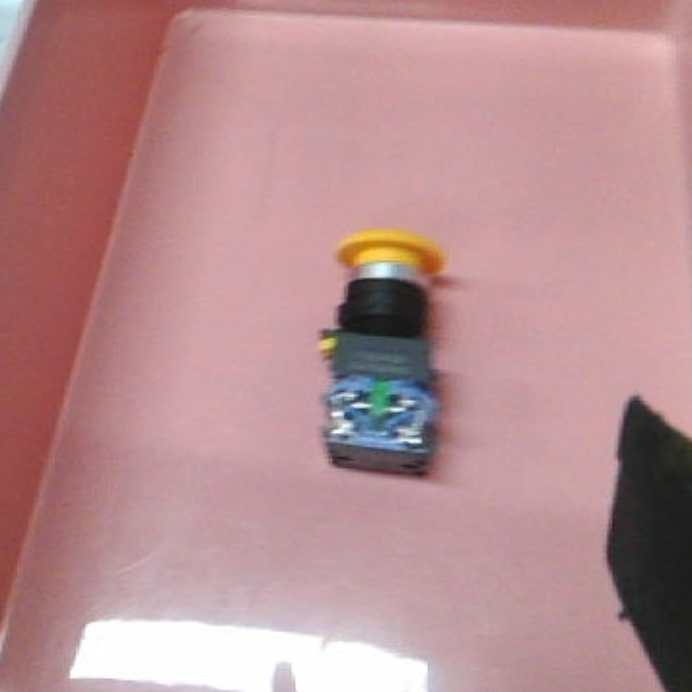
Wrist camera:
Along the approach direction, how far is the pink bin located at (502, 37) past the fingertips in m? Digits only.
0.319
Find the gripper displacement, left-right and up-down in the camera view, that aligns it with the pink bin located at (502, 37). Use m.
right by 0.094 and up by 0.009
